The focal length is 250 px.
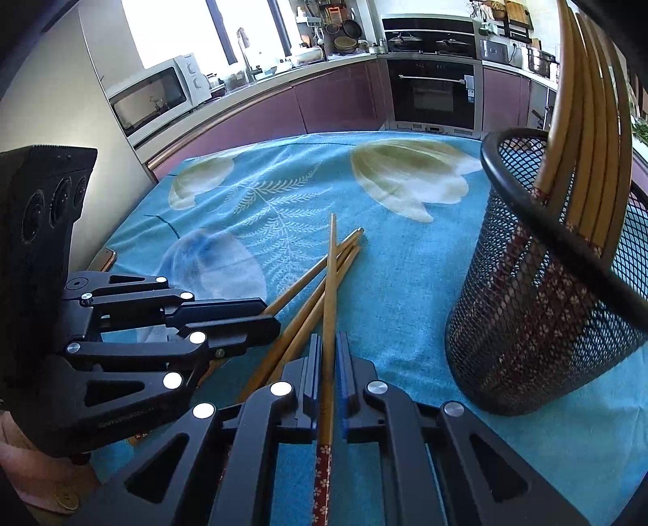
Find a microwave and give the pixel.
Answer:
(157, 93)

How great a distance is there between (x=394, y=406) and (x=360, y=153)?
23.6 centimetres

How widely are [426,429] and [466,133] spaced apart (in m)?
2.452

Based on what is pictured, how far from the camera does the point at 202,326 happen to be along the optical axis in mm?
108

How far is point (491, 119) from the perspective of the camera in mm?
1435

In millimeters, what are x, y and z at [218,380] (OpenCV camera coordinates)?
(-63, 59, 129)

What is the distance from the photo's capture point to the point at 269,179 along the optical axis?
243 millimetres

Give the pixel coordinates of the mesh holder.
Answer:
[542, 307]

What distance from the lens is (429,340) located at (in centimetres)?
11.8

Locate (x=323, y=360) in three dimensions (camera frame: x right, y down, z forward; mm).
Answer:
(-1, 37, 110)

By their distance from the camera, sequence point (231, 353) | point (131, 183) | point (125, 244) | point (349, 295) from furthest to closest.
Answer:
1. point (131, 183)
2. point (125, 244)
3. point (349, 295)
4. point (231, 353)

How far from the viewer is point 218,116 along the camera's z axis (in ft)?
1.927

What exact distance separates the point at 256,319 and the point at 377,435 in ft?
0.276

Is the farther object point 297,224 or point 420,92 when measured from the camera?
point 420,92

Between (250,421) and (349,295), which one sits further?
(349,295)

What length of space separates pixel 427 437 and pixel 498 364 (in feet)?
0.142

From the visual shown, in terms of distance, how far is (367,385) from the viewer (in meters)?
0.079

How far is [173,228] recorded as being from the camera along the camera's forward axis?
247mm

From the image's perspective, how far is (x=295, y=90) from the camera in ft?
2.765
